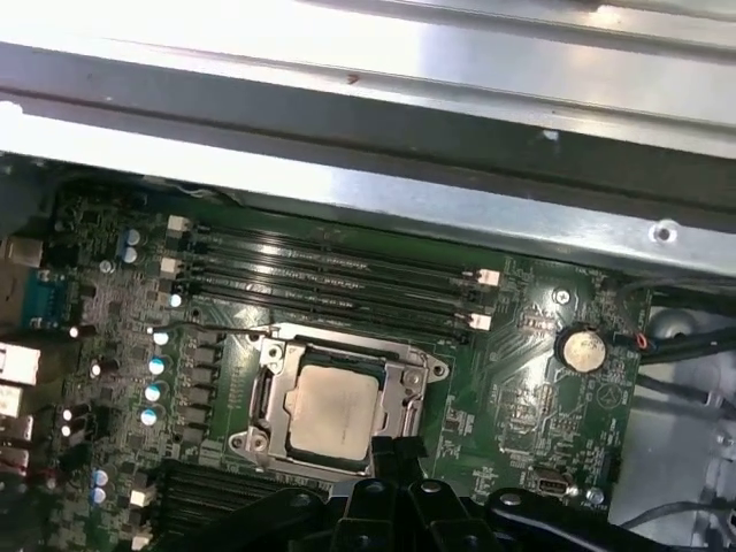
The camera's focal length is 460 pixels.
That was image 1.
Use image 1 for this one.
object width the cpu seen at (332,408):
4.4 centimeters
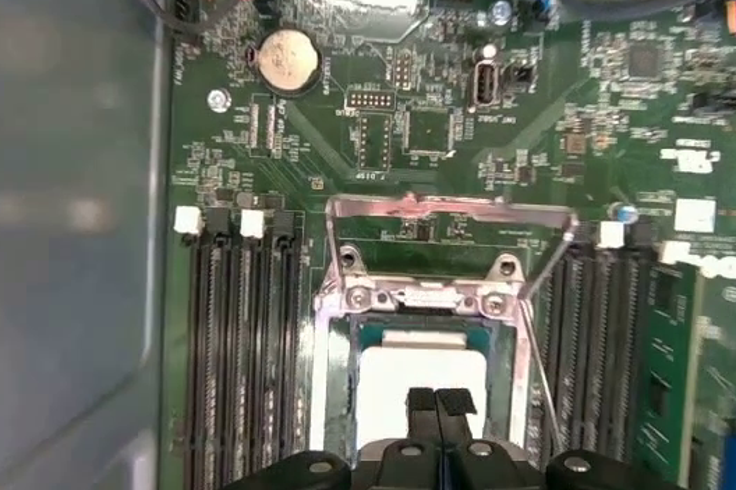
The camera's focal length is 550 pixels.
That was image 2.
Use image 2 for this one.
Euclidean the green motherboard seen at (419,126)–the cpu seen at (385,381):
8.9 centimeters
